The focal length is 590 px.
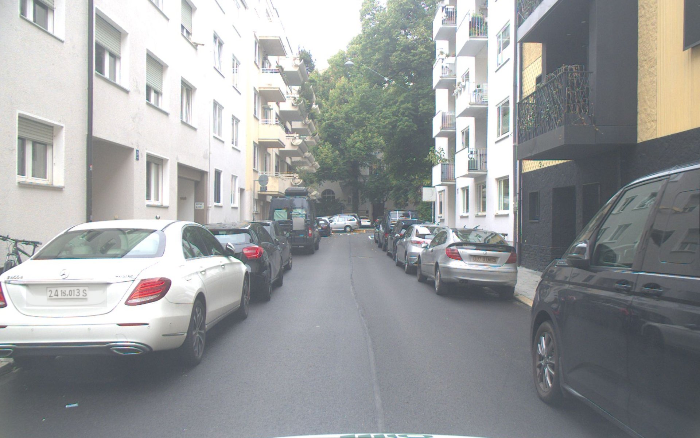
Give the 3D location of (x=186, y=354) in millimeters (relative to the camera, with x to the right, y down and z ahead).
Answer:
(-1675, 1309, 5829)

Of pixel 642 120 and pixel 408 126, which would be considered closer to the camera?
pixel 642 120

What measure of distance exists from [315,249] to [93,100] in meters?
14.0

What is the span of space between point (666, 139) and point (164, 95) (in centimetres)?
1428

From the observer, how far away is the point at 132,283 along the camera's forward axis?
17.1 ft

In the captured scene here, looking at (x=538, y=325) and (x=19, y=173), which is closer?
(x=538, y=325)

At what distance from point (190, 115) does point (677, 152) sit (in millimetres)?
16576

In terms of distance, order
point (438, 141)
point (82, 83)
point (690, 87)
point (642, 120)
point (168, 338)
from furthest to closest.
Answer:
1. point (438, 141)
2. point (82, 83)
3. point (642, 120)
4. point (690, 87)
5. point (168, 338)

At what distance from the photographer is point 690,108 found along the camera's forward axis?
10183mm

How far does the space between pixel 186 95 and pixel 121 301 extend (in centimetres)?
1746

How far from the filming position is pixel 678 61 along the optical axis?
10567mm

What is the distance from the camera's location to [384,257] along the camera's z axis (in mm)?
24162

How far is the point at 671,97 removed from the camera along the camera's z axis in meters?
10.8

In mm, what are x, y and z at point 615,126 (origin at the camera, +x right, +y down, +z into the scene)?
(5212, -1700, 11797)

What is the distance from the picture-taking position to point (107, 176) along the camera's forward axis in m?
15.8

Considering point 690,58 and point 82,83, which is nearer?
point 690,58

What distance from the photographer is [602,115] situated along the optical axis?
11.9 meters

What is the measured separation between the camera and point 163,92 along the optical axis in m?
18.6

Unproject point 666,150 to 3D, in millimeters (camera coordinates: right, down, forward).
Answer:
(5767, -1146, 10920)

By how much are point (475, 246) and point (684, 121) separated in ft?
15.0

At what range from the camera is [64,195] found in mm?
12028

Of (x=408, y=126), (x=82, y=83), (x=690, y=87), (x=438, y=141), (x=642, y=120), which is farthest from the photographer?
(x=408, y=126)

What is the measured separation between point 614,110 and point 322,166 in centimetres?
5816
